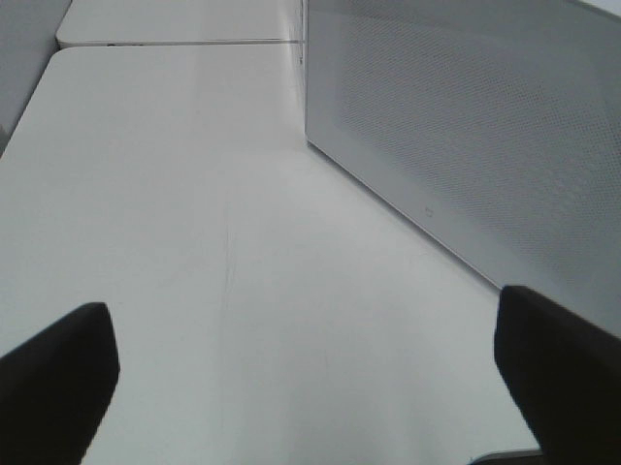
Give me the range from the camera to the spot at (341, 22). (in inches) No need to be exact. That's 16 in.
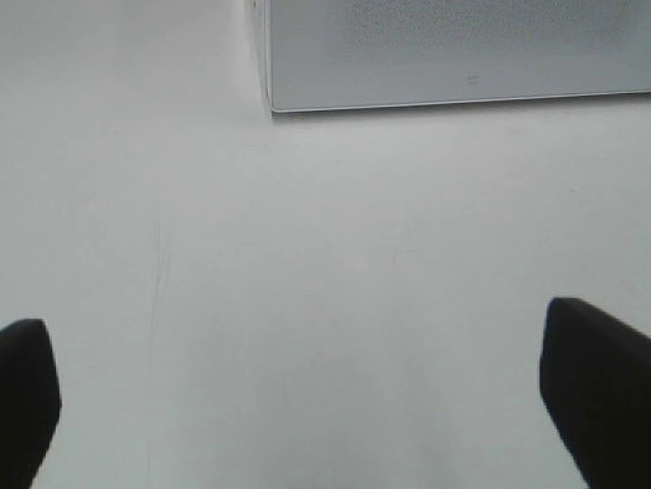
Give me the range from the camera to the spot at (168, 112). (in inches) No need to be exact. That's 21 in.
